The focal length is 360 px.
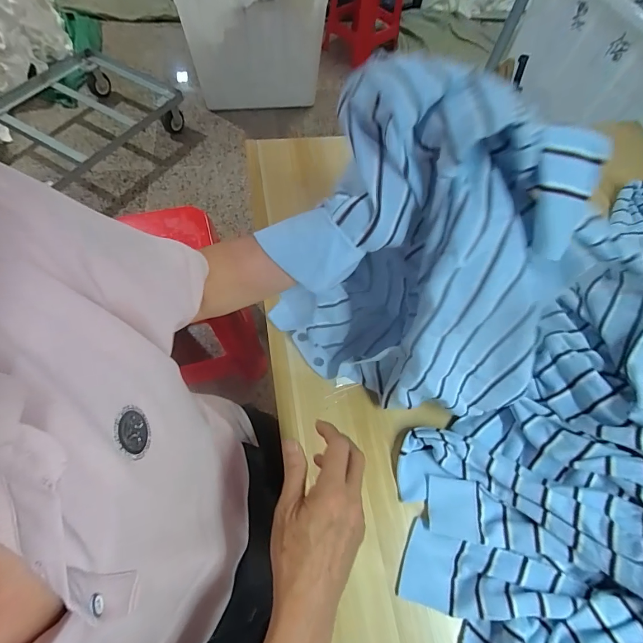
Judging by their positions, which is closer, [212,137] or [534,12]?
[534,12]

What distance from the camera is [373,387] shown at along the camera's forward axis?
1.767ft

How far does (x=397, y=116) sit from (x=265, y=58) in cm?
160.9

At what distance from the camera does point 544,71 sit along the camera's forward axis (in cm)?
112.4

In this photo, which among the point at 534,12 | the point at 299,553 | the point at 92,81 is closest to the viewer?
the point at 299,553

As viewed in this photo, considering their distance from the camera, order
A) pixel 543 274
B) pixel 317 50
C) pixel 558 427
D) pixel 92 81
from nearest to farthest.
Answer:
1. pixel 543 274
2. pixel 558 427
3. pixel 317 50
4. pixel 92 81

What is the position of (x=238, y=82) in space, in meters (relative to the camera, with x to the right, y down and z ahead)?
(-0.389, -1.119, 1.672)

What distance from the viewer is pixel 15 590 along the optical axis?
0.165 metres

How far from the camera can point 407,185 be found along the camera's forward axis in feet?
1.185

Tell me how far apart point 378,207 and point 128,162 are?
1.751m

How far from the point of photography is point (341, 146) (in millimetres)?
793

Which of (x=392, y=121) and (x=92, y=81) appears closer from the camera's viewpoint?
(x=392, y=121)

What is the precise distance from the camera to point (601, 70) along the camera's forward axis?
100.5cm

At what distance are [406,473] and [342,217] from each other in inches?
13.88

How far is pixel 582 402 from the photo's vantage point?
460 millimetres

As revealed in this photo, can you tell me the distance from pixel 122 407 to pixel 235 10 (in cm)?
180.0

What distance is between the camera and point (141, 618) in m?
0.247

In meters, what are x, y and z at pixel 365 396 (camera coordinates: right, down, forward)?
(0.068, 0.115, 0.552)

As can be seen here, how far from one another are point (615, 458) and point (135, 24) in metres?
2.975

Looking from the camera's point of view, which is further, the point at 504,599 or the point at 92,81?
the point at 92,81

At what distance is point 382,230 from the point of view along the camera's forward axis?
1.269ft

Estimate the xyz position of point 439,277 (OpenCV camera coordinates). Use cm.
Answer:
(13.0, -4.8, 39.3)

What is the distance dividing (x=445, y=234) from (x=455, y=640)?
46.7 centimetres
